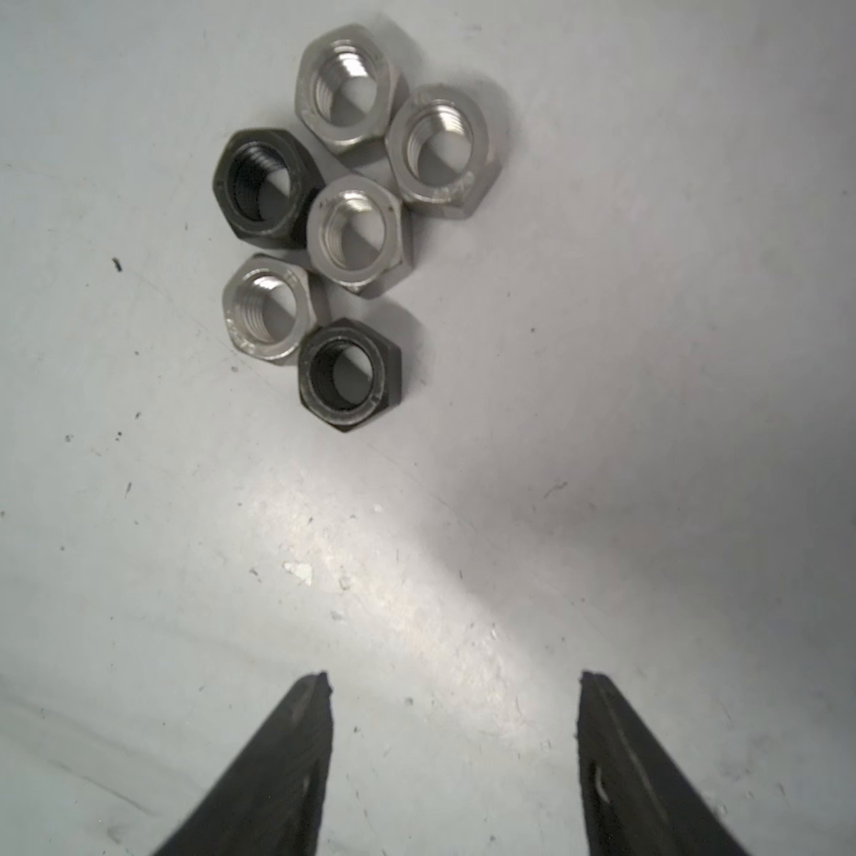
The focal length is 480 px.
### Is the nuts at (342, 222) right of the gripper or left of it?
left

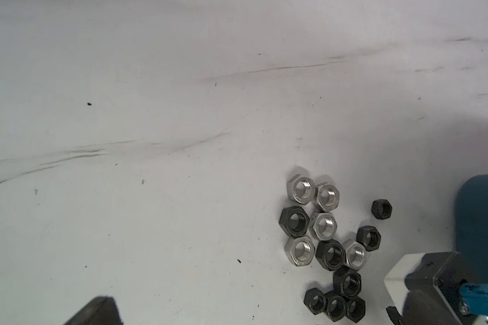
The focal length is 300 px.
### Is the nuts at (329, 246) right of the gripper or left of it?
right

